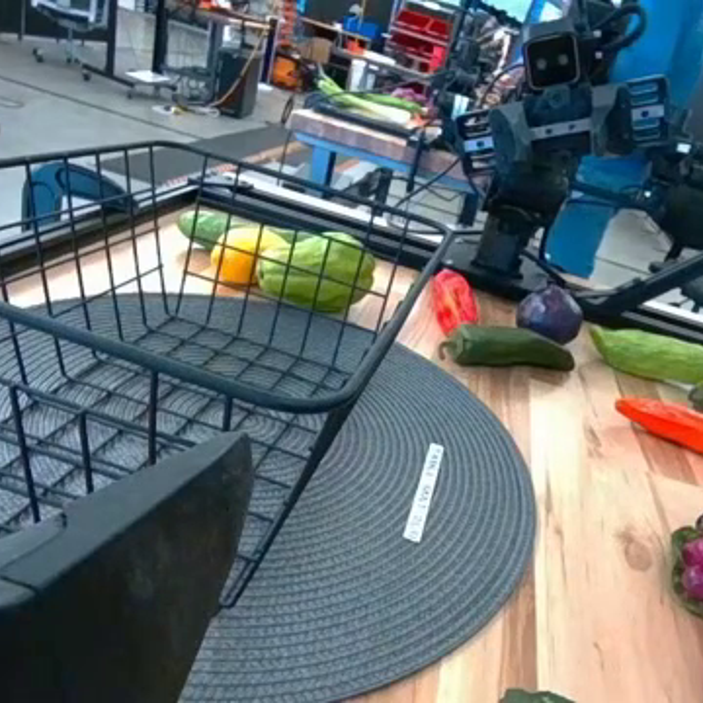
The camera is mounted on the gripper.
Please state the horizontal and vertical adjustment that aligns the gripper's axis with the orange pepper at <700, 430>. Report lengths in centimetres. The alignment correction needed for the orange pepper at <700, 430> in the gripper's own frame is 19.5 centimetres right and 17.2 centimetres down.
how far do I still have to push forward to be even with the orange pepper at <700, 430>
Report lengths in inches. 14.1 inches in the pointing direction.
